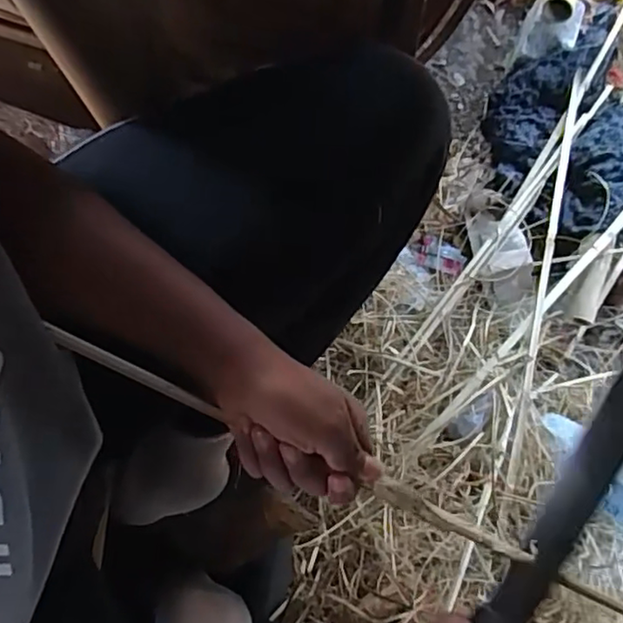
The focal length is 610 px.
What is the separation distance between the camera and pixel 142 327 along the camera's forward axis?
39.2cm

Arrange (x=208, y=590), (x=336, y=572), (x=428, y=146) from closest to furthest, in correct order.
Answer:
(x=428, y=146) → (x=208, y=590) → (x=336, y=572)

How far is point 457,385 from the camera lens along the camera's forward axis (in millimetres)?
1134

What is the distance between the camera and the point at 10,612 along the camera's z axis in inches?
12.25

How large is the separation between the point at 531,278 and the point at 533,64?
0.46 m

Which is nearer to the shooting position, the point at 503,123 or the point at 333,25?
the point at 333,25

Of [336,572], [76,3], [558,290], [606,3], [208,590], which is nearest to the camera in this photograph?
[76,3]

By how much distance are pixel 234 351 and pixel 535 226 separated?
1024 millimetres

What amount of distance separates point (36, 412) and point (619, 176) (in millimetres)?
1173

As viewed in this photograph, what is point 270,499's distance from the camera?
0.71 metres

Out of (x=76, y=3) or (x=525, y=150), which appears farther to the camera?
(x=525, y=150)

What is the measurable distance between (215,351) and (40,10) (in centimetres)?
23.6

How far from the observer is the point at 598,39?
4.477ft

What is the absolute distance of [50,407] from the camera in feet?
1.27

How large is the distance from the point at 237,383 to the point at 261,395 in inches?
0.84

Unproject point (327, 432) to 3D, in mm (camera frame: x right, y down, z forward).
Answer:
(10, 74, 371)

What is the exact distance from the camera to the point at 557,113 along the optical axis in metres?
1.29

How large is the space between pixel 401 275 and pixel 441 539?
0.52m

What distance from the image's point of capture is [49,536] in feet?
1.17

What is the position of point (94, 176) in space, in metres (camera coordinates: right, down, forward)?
(-0.165, -0.103, 0.468)

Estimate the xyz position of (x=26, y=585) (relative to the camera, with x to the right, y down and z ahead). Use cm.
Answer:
(-15.4, 14.9, 33.0)

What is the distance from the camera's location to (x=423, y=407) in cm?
114.3
